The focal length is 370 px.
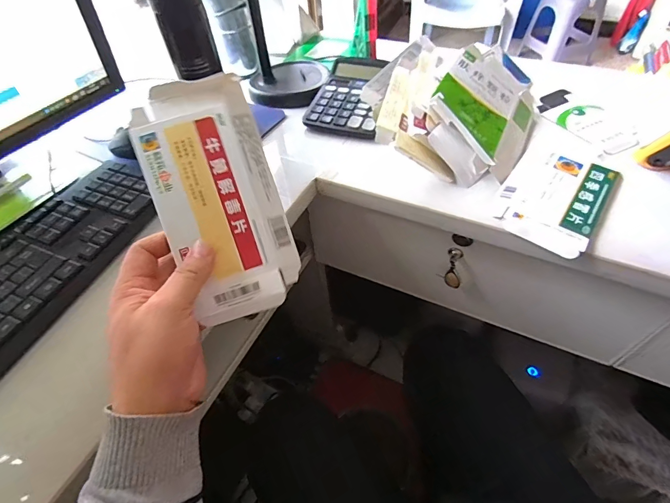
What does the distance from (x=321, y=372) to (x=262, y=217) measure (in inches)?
30.56

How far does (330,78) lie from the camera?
0.576 m

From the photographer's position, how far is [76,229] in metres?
0.406

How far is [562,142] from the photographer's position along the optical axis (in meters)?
0.463

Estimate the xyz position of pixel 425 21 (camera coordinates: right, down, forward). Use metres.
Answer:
(0.555, -1.406, 2.248)

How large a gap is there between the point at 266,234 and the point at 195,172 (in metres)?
0.072

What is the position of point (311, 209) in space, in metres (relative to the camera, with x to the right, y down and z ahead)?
(-0.036, -0.064, 0.561)

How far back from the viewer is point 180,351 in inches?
9.49

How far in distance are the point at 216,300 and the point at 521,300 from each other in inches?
16.00

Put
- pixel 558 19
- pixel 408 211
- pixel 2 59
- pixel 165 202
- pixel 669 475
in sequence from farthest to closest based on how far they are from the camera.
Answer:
pixel 558 19, pixel 669 475, pixel 2 59, pixel 408 211, pixel 165 202

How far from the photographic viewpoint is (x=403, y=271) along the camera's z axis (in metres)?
0.572

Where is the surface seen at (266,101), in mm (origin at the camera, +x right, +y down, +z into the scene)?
(-108, -237, 579)

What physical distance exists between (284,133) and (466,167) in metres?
0.278

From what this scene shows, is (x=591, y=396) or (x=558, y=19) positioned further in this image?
(x=558, y=19)

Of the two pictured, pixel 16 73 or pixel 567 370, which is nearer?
pixel 16 73

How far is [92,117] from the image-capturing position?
0.594m

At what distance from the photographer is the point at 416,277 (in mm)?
567

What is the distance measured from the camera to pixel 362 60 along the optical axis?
0.571 meters

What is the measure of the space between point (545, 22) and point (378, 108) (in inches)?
93.69

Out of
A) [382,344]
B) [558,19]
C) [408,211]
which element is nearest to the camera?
[408,211]

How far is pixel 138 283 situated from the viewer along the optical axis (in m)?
0.266

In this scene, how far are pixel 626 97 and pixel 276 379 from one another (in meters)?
0.939
